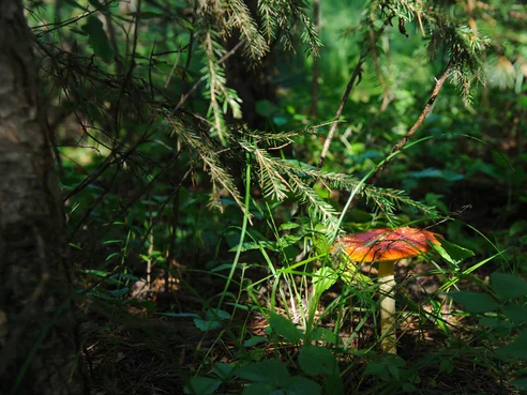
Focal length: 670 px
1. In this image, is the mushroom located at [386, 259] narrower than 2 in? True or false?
False
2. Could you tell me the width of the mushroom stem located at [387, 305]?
I'd put it at 0.8 in.
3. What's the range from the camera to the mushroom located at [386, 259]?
About 32.8 in from the camera.
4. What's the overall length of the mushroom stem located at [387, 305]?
Best guess, 4.9 in.
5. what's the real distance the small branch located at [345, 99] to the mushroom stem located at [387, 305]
11.4 in or so.
